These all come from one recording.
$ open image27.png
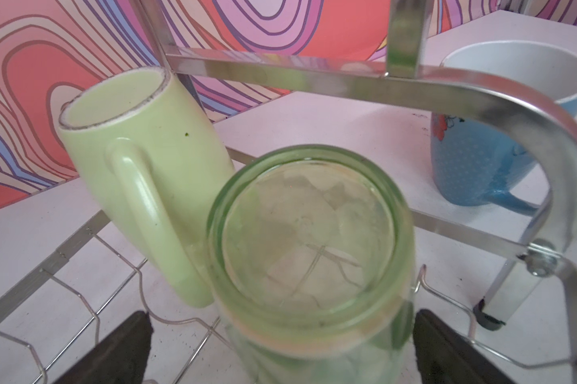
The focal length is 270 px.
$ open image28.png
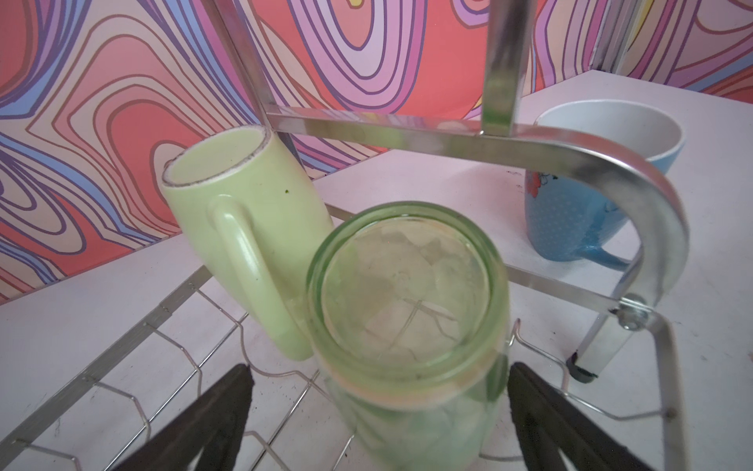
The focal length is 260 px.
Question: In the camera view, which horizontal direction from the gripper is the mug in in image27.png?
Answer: left

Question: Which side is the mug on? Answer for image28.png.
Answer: left

